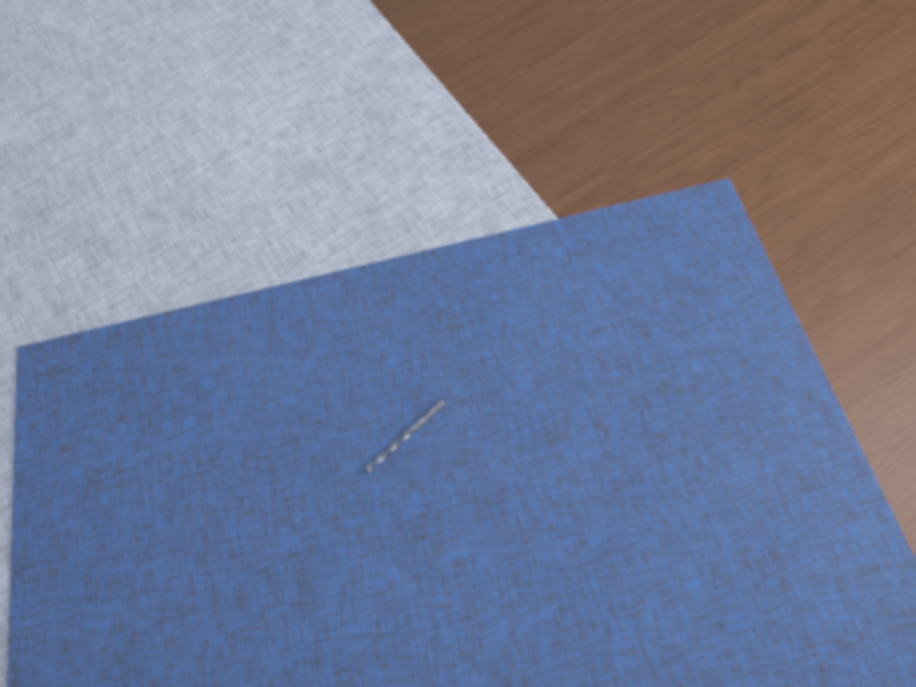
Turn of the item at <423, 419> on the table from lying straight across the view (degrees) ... 42
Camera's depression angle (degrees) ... 68
